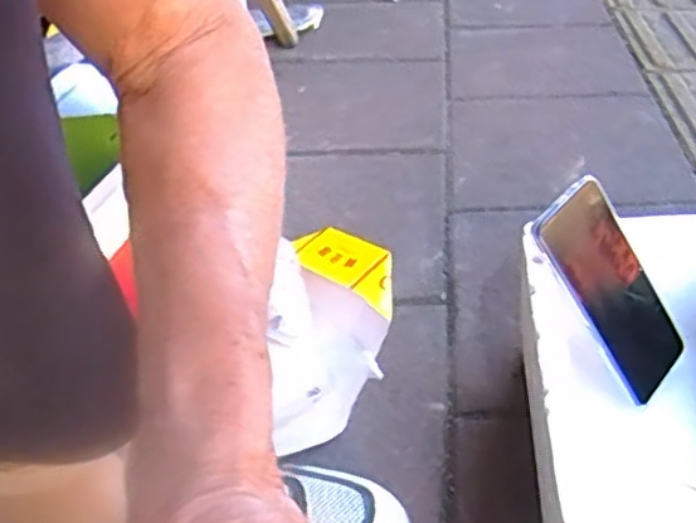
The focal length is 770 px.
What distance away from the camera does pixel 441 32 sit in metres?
1.296

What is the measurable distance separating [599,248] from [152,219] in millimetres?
338

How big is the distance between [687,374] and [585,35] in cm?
81.6

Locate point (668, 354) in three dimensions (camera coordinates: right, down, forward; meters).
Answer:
(0.257, 0.076, 0.582)

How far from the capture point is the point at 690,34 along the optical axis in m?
1.210

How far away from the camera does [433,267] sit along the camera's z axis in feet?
2.510

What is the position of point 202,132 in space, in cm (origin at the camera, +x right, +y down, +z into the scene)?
(-5.4, -5.1, 32.3)

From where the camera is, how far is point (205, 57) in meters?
0.340

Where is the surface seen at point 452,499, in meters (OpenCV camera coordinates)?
(0.075, 0.168, 0.543)

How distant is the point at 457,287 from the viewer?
0.731 m

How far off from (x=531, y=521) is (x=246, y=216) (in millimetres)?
326

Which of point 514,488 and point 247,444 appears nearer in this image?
point 247,444

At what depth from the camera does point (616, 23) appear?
4.199ft

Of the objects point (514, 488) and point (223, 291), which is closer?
point (223, 291)

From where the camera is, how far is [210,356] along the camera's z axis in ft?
0.908

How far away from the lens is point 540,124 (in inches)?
39.07

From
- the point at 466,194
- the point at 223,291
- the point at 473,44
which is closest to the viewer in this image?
the point at 223,291

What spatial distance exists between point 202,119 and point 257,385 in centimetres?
11.5

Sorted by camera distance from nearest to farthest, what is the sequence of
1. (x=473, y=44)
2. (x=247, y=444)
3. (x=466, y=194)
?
(x=247, y=444) → (x=466, y=194) → (x=473, y=44)

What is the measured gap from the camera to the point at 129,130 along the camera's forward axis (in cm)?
35.1

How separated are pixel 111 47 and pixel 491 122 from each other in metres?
0.743

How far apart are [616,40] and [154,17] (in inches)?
41.68

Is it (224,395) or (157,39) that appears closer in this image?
(224,395)
